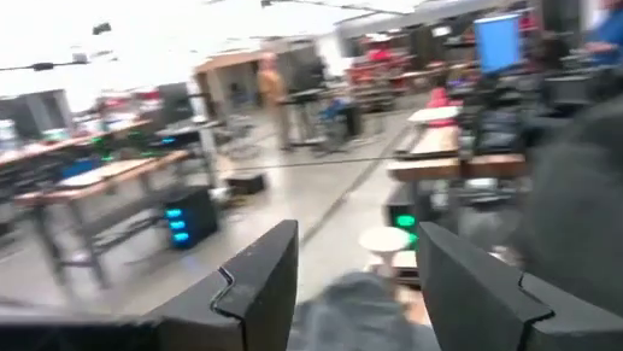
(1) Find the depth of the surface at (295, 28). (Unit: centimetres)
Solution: Roughly 595.9 cm.
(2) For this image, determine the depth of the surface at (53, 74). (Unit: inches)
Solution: About 195.7 in.
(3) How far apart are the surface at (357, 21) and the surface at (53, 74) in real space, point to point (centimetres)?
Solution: Around 412.3 cm.
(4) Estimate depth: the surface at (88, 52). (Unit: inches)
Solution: Its depth is about 204.0 in.
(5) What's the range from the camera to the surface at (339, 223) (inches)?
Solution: It's 139.7 in away.
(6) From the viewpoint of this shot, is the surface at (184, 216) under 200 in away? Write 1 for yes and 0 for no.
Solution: 1
